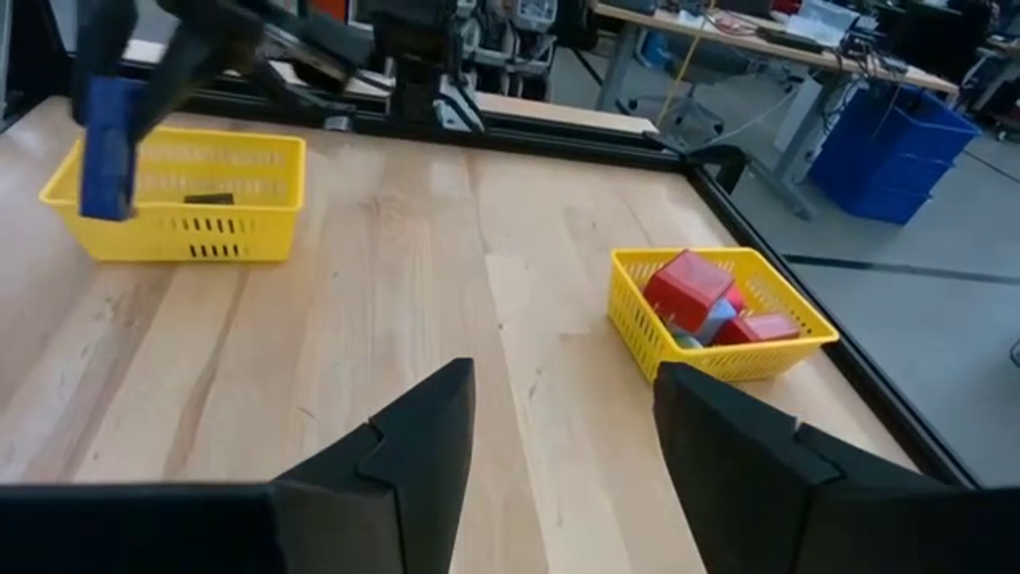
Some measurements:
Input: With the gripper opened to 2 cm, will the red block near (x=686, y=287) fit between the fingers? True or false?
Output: False.
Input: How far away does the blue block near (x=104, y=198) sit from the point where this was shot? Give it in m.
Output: Somewhere near 0.227 m.
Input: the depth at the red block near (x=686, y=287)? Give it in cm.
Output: Looks like 36.0 cm.
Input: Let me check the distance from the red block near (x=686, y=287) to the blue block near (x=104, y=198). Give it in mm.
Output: Around 333 mm, point to point.
